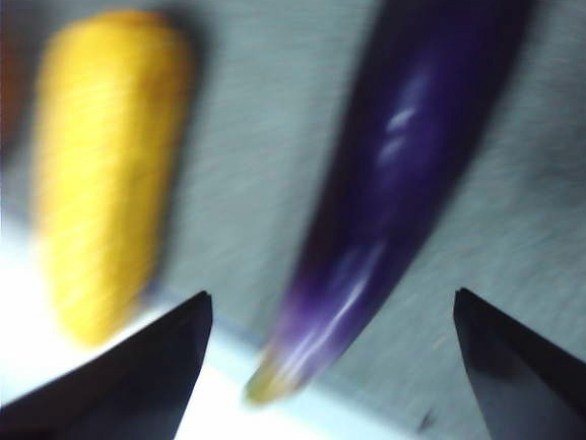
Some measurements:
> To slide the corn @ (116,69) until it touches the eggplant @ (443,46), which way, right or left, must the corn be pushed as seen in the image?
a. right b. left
a
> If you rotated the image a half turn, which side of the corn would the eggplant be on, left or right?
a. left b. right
a
